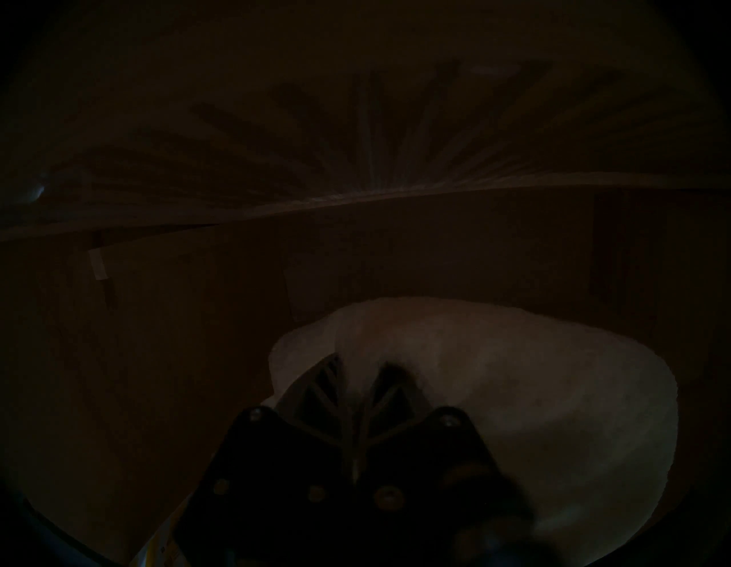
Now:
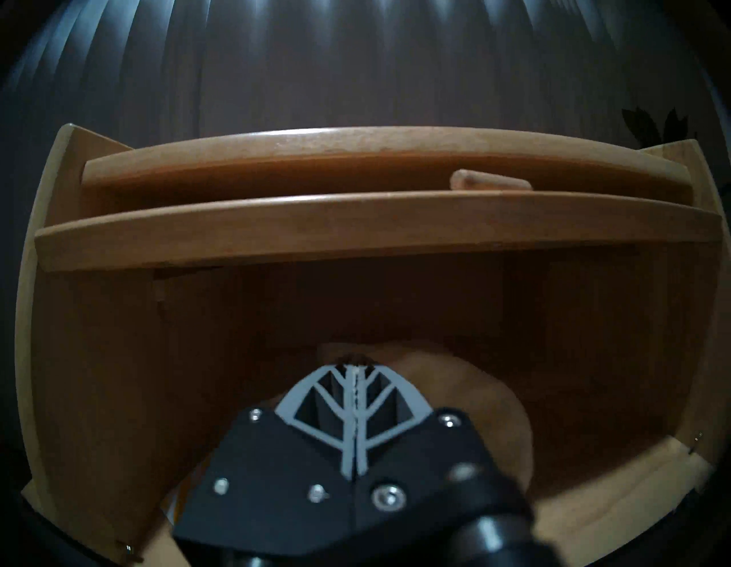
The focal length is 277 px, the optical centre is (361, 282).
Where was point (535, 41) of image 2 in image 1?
out of view
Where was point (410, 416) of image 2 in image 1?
on the gripper
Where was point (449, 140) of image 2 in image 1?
moved
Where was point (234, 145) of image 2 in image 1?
moved
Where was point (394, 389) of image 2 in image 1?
on the gripper
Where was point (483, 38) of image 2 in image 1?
out of view
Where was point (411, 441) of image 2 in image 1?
on the gripper
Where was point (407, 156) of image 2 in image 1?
moved
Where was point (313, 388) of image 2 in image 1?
on the gripper
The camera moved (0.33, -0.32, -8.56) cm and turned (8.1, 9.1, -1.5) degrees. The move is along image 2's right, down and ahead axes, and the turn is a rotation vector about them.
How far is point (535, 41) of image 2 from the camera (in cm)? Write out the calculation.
Match in image 1: out of view, so can't triangulate
Depth ≈ 93.3 cm
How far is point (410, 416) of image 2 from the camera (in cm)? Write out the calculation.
Match in image 1: it moves with the camera, so can't triangulate
Depth ≈ 8.1 cm
